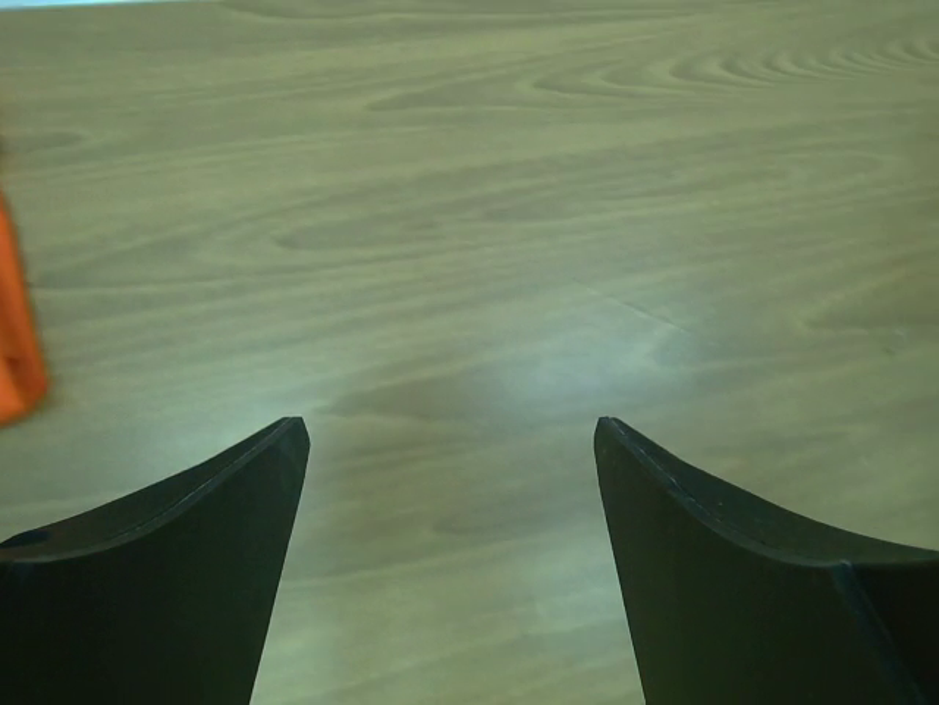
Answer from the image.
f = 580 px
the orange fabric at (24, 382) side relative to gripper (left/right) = left
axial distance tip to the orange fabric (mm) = 82
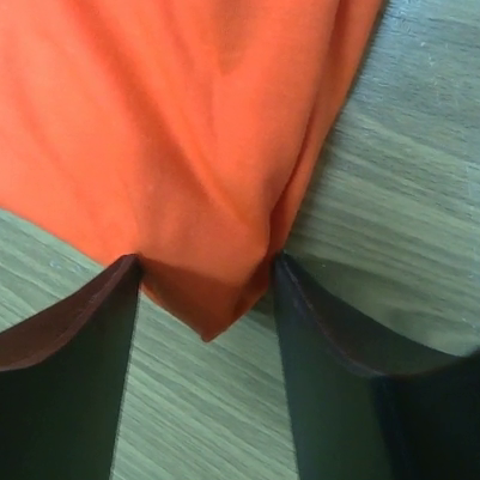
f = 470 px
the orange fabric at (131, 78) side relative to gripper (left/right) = left
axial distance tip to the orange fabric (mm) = 42
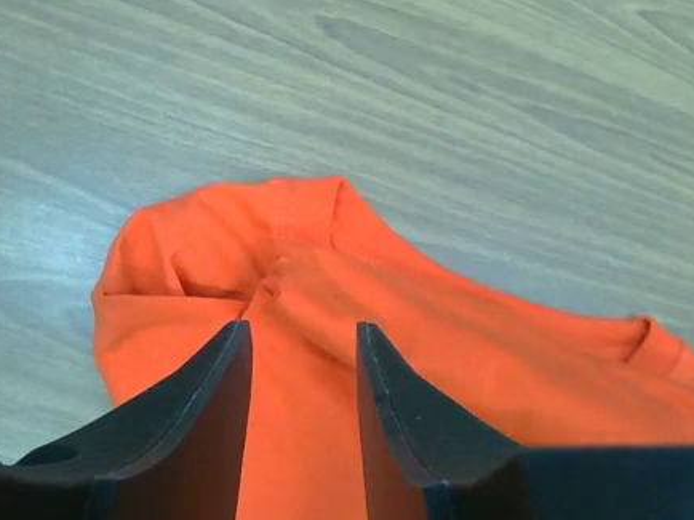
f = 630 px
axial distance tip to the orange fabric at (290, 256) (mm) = 82
